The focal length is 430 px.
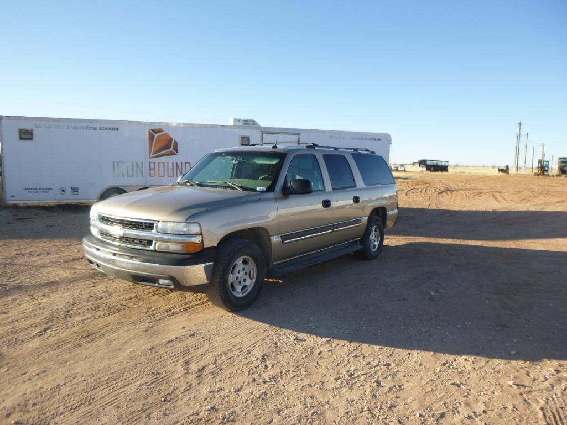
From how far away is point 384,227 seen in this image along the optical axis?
8.29 meters

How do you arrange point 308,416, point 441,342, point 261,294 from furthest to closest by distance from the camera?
point 261,294
point 441,342
point 308,416

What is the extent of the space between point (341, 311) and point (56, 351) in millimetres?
3003

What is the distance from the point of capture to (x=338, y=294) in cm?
571

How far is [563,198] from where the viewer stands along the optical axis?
67.3ft

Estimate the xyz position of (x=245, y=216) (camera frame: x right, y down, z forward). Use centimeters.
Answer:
(-43, 5, 492)

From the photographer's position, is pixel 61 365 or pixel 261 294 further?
pixel 261 294

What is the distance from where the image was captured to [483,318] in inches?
195

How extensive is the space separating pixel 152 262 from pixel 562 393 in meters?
3.83

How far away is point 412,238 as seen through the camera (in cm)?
1023

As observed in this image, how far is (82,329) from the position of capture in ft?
14.4

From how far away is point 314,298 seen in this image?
5535 millimetres

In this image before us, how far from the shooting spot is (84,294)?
5.41m

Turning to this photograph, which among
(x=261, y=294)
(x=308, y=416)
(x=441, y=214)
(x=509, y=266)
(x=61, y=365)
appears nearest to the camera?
(x=308, y=416)

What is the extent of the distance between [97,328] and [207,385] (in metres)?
1.64

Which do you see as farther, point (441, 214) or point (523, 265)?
point (441, 214)

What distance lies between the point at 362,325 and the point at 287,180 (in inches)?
83.7

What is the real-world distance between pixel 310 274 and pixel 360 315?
177 cm

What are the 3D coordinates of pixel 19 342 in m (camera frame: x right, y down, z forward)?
(-2.51, 1.23, 4.05)

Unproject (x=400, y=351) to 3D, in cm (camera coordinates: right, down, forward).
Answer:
(113, 134, 411)

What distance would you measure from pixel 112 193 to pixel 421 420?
39.6ft

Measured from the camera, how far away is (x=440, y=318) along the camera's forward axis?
4.95m

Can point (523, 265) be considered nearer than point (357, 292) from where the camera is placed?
No
